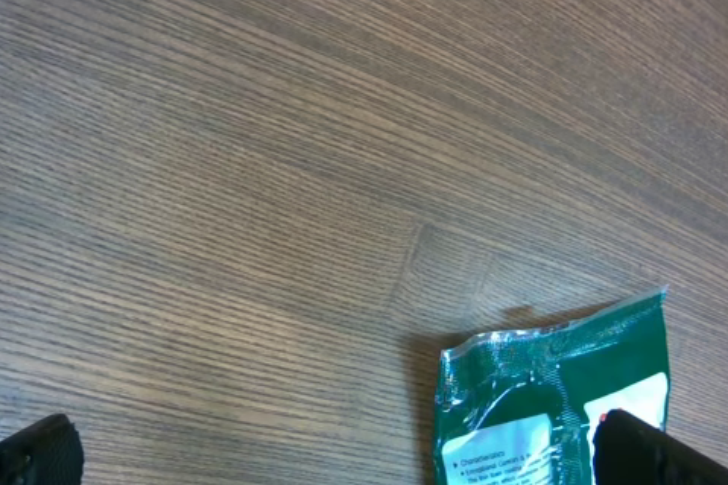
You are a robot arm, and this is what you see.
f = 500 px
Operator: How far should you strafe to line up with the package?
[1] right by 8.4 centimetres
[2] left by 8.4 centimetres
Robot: 1
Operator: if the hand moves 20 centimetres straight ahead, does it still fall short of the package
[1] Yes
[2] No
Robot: 2
